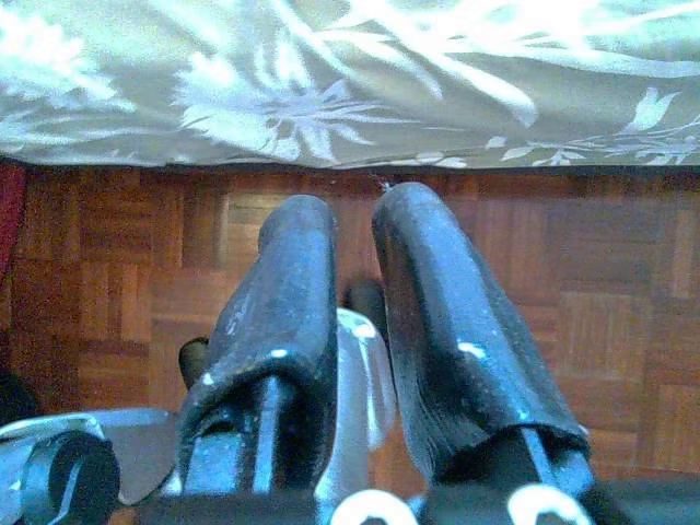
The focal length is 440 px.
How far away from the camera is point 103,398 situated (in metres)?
0.748

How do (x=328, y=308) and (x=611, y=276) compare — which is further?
(x=611, y=276)

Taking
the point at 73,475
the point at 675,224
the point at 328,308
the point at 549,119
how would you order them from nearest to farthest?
the point at 328,308 < the point at 73,475 < the point at 549,119 < the point at 675,224

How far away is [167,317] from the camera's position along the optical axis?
726 mm

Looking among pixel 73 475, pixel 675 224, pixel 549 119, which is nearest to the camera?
pixel 73 475

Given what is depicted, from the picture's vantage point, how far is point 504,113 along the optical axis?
1.121ft

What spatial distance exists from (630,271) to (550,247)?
127 mm

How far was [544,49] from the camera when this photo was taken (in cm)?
28.3

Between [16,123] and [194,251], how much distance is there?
334 millimetres

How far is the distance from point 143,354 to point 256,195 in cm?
33.0

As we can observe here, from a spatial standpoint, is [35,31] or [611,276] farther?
[611,276]

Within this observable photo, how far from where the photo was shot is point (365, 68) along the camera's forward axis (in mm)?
295

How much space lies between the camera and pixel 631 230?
66.3cm

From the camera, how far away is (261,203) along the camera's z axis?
69.7 centimetres

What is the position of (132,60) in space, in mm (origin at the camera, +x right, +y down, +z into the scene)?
(-149, -138, 304)

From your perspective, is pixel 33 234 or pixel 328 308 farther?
pixel 33 234

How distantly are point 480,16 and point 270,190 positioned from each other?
18.63 inches

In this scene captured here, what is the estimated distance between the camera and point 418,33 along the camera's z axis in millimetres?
274

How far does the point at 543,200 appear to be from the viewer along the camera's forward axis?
26.38 inches

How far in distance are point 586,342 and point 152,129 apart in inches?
26.42

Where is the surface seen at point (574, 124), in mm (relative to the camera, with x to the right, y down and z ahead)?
(189, -112, 360)

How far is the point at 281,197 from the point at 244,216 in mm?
68

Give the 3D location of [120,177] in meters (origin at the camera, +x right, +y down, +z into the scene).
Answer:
(-0.370, -0.133, 0.718)
